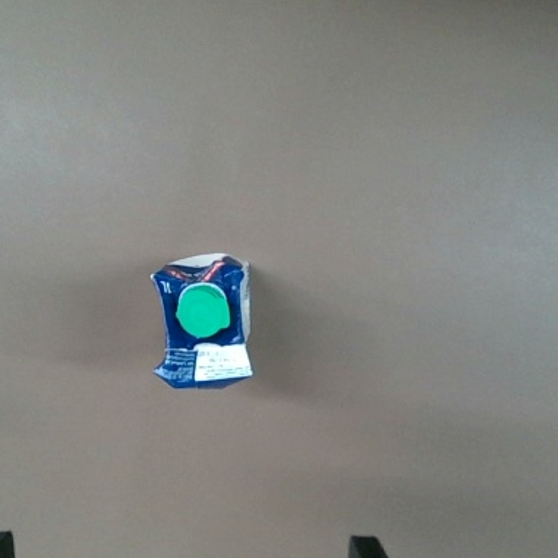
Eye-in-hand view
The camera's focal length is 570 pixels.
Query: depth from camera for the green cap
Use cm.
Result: Approx. 35.2 cm.
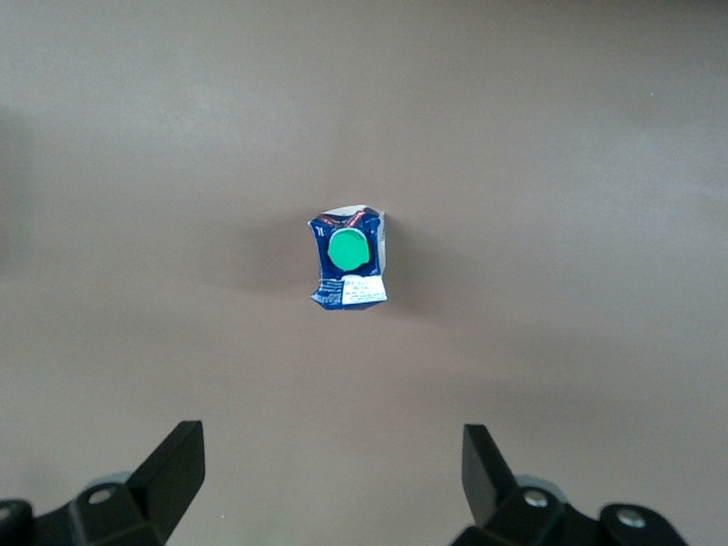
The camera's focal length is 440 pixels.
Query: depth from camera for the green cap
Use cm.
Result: Approx. 35.3 cm.
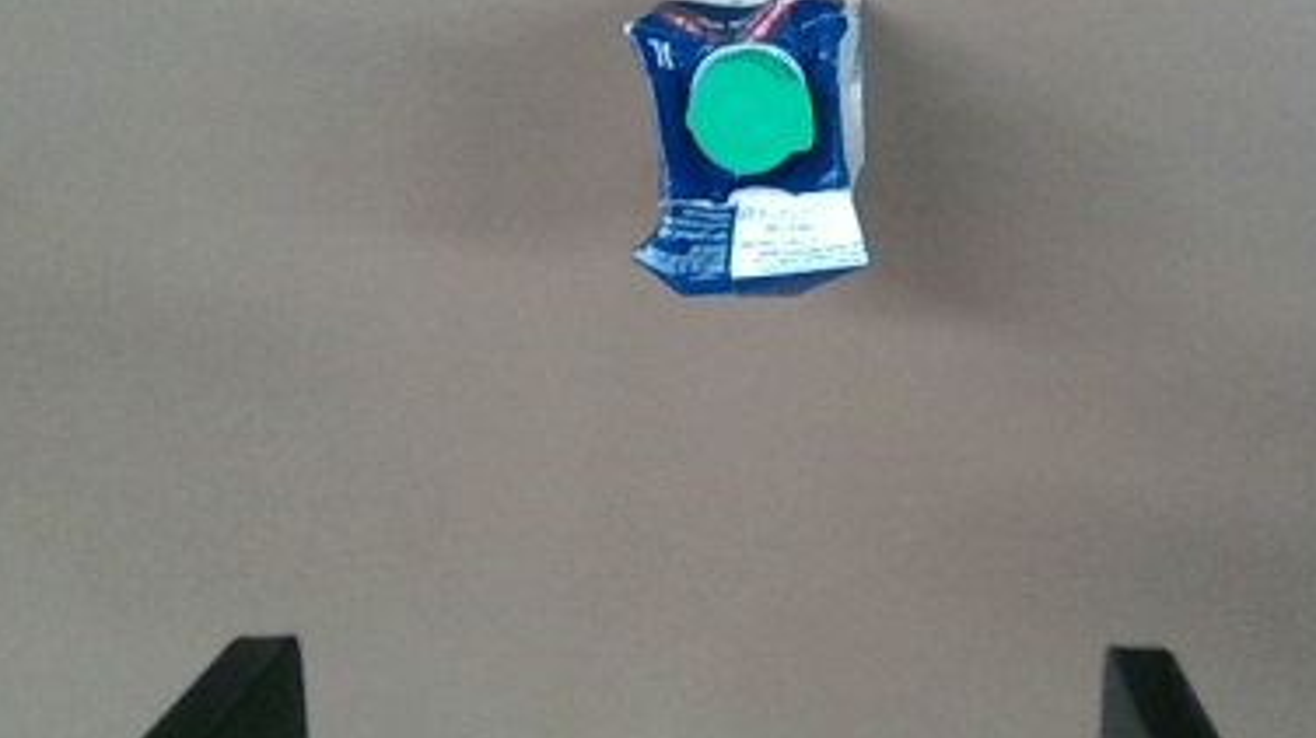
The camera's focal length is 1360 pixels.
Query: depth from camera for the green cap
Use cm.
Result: Approx. 35.3 cm.
